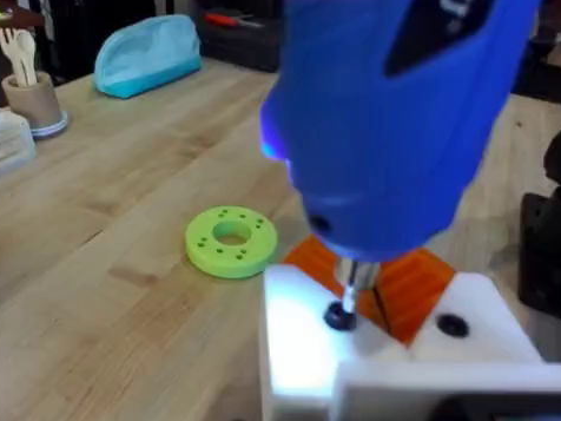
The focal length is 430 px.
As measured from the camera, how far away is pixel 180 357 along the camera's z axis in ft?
1.04

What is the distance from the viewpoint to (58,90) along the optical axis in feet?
2.19

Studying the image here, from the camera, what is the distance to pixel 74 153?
52.4 centimetres

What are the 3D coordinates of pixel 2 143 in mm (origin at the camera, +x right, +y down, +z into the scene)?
(-322, -78, 472)

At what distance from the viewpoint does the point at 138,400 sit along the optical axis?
0.939 feet

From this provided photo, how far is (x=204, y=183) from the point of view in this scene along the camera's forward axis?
1.656 ft

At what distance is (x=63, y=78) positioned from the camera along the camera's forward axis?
2.47 metres

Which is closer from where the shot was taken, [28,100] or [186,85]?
[28,100]

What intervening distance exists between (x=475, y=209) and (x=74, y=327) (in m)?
0.45

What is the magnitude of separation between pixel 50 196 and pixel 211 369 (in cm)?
27.9

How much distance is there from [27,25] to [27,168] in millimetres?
1109

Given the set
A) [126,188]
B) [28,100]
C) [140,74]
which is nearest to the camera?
[126,188]

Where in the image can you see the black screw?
[340, 315]

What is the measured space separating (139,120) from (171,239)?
0.886ft

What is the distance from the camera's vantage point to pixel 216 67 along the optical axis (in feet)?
2.69

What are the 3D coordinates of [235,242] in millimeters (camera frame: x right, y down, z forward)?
(-45, 31, 421)

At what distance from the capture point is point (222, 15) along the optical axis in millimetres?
834

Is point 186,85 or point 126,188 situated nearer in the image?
point 126,188
